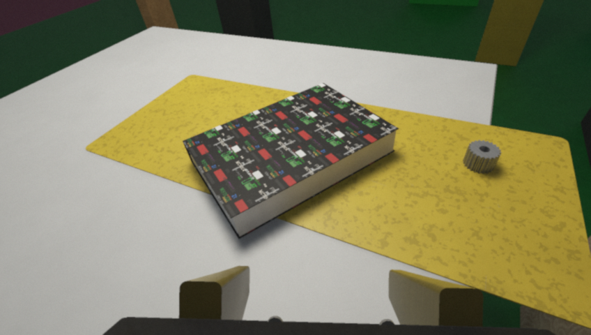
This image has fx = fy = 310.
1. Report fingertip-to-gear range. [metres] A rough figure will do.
0.27m
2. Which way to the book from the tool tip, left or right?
left
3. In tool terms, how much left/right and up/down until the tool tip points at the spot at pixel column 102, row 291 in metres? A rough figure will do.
0.19m left and 0.06m down
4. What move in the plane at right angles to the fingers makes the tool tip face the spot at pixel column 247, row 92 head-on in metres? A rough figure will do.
0.10m left and 0.18m up
